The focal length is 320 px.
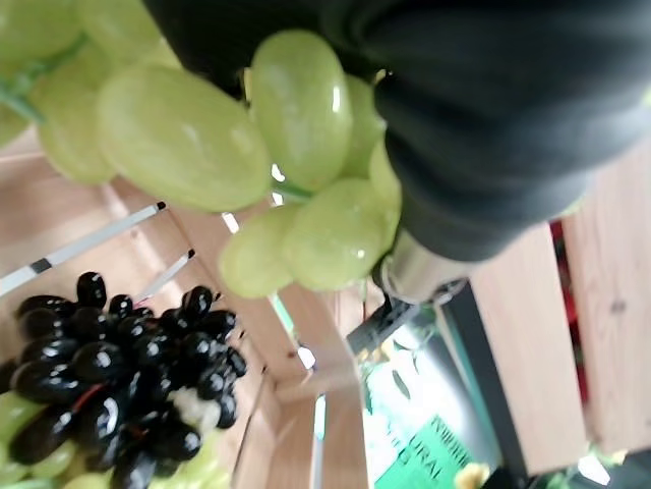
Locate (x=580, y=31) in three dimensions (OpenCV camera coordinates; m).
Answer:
(0.030, -0.028, 0.038)

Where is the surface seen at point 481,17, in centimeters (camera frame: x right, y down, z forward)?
(1.9, -3.2, 4.1)

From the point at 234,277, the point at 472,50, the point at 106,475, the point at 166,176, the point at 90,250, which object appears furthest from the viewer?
the point at 90,250

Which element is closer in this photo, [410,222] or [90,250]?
[410,222]

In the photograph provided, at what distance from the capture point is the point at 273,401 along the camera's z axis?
33.1cm

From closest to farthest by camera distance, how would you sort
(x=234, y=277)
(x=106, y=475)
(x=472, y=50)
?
(x=472, y=50), (x=234, y=277), (x=106, y=475)

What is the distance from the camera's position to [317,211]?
7.7 cm

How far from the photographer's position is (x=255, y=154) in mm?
70

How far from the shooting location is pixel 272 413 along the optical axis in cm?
32.2

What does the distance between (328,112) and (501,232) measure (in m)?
0.043

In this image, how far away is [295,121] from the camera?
6.9cm

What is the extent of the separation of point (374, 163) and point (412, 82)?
0.025 meters

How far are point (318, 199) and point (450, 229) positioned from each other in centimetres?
3.2

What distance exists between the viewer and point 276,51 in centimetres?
6.4

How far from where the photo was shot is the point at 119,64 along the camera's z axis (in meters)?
0.082

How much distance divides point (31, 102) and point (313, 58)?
7.9 centimetres

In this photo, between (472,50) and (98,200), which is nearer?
(472,50)

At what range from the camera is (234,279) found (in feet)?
0.290

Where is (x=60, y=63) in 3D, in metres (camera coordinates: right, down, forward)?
(-0.071, -0.052, 0.083)

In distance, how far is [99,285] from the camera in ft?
0.575

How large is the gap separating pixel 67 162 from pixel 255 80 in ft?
0.206

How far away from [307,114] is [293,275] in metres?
0.039

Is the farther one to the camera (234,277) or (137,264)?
(137,264)
